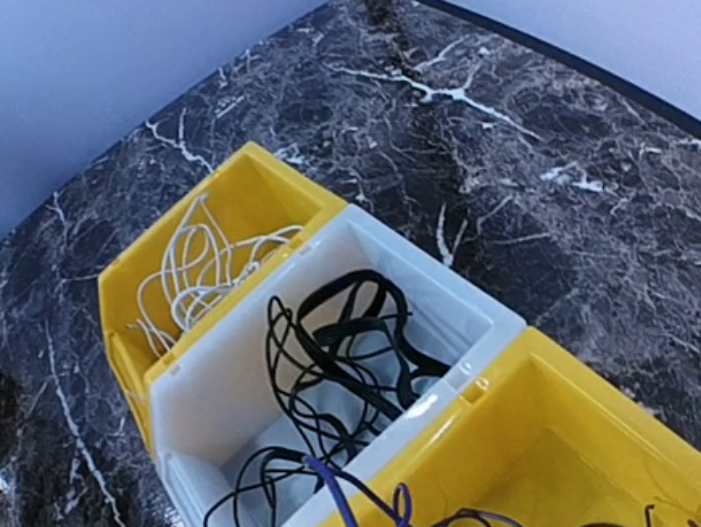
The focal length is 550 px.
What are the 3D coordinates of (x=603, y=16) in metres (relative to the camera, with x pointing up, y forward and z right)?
(0.202, 0.383, 0.200)

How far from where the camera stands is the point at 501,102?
0.417 meters

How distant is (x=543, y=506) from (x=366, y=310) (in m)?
0.134

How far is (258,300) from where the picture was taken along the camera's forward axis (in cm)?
26.9

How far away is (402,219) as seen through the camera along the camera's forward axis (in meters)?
0.378

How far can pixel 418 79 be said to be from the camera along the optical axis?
483mm

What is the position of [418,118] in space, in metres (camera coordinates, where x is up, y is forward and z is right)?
(0.120, 0.444, 0.055)

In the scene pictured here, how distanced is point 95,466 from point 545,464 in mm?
304

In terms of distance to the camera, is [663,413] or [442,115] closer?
[663,413]

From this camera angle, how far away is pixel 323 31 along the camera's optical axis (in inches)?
25.20

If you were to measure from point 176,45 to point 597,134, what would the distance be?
0.577 meters

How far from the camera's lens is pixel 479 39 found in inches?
19.31

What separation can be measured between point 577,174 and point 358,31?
1.177ft

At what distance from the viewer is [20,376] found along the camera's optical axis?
46.0 centimetres

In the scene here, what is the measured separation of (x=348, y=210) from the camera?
0.282 m

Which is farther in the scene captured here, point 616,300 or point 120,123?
point 120,123

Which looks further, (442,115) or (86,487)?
(442,115)

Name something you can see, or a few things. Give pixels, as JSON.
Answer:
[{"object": "white cable", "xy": [210, 268]}, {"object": "black cable", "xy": [335, 356]}]
